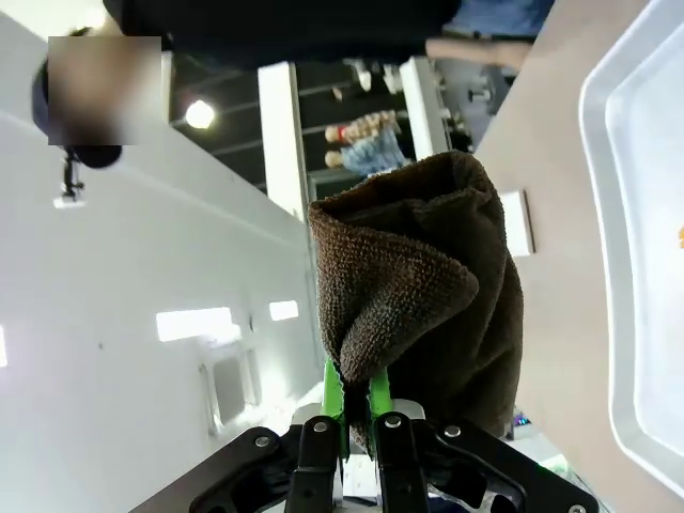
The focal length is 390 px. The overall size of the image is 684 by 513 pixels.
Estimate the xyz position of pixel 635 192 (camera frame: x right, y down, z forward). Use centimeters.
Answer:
(27.0, -6.6, 28.2)

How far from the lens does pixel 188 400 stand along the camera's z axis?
2545 millimetres

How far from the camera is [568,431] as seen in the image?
48.4 centimetres

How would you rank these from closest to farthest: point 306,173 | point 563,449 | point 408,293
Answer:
1. point 408,293
2. point 563,449
3. point 306,173

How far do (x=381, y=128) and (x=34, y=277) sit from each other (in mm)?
3740

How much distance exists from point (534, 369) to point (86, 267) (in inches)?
83.26

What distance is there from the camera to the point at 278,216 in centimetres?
521.9

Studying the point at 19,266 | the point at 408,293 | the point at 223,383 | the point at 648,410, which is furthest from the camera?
the point at 223,383

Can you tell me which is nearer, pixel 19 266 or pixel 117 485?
pixel 19 266

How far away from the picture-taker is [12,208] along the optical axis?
52.79 inches

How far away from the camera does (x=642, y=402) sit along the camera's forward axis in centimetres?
28.0

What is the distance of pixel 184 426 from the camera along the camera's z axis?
2.42 metres

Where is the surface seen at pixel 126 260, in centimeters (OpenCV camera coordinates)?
(-133.1, -2.7, 217.0)

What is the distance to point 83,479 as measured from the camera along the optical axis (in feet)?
4.73

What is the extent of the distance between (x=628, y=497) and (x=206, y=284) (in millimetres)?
3188

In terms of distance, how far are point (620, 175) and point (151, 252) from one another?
8.684ft

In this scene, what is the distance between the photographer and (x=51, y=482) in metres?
1.24

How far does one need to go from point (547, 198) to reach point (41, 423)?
2.04 meters

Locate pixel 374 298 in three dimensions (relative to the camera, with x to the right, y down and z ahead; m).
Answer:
(0.011, 0.011, 0.127)

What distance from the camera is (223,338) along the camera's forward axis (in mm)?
3259

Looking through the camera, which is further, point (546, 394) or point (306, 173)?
point (306, 173)

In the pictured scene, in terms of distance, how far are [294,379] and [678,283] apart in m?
4.79

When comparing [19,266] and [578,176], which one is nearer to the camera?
[578,176]
